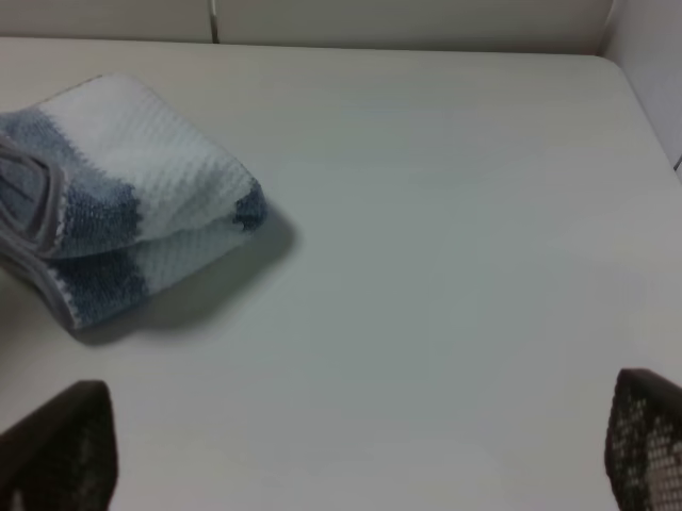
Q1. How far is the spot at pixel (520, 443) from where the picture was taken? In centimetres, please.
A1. Around 39.5 cm.

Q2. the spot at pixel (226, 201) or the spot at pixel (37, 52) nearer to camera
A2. The spot at pixel (226, 201).

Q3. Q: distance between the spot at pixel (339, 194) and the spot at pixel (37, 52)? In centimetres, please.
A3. Around 33.2 cm.

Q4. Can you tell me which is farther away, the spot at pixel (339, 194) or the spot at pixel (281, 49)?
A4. The spot at pixel (281, 49).

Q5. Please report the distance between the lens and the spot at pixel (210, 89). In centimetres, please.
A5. Around 59.7 cm.

